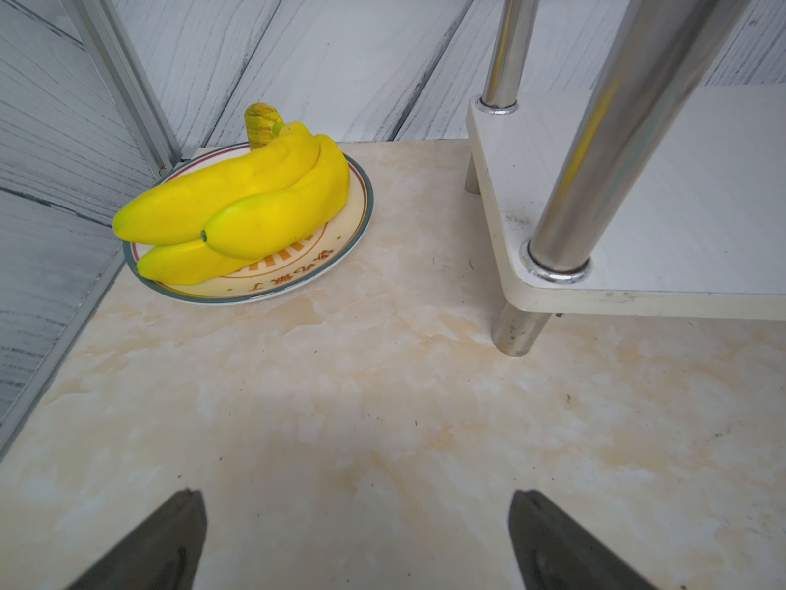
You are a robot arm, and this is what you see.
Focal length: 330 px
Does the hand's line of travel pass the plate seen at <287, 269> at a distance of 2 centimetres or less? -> nope
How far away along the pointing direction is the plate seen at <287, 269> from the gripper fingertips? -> 6 inches
